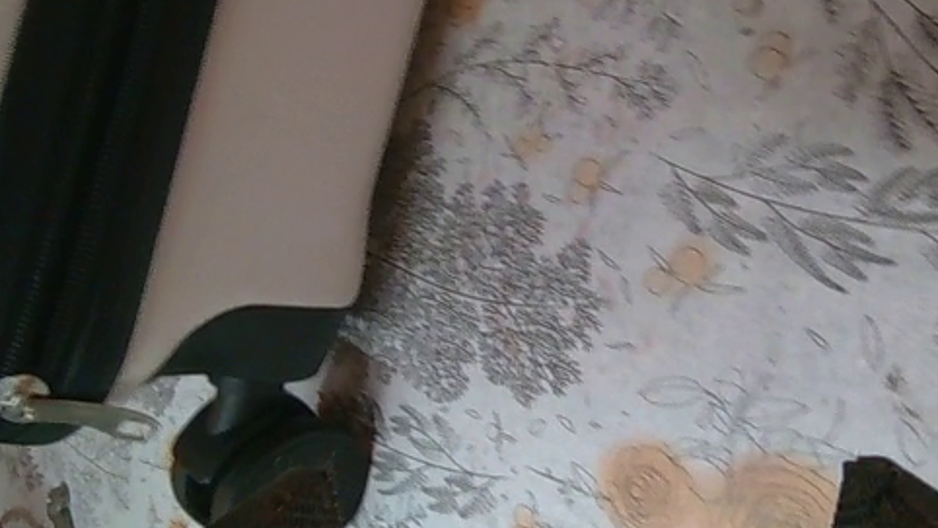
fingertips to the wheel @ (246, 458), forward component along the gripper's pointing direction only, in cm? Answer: 12.6 cm
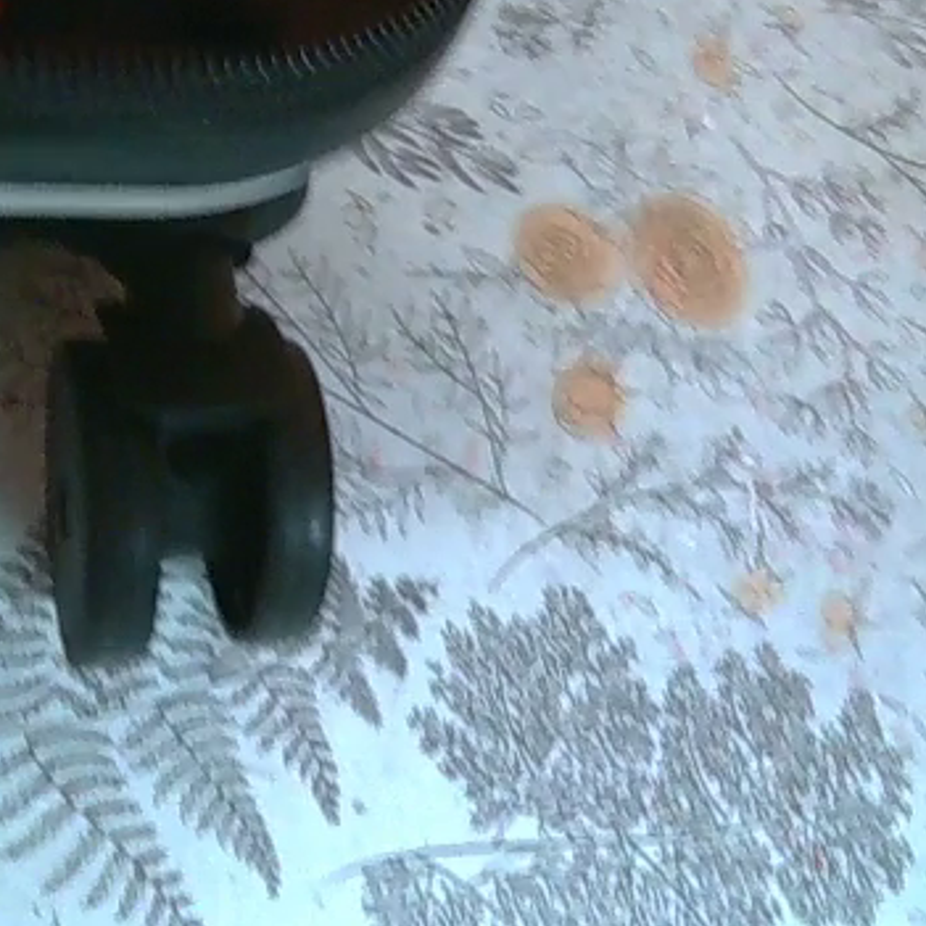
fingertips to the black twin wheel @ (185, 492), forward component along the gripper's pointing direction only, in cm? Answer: 6.8 cm
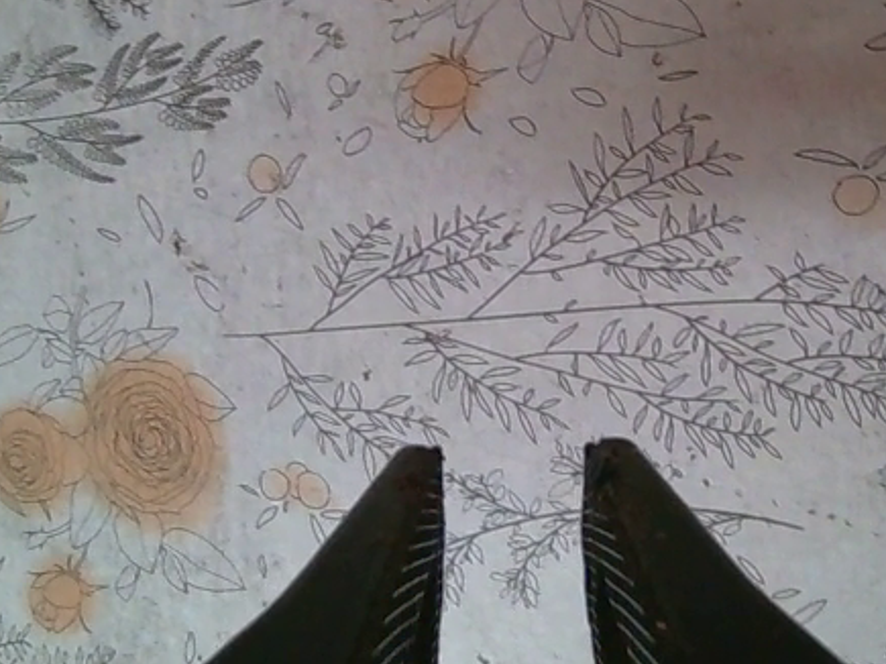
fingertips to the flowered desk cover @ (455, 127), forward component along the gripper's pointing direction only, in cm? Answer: 9.5 cm
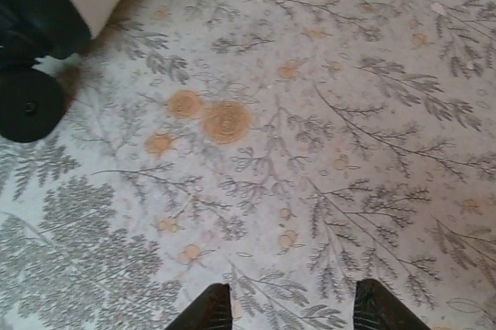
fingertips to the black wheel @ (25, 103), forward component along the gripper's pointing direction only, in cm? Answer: 18.4 cm
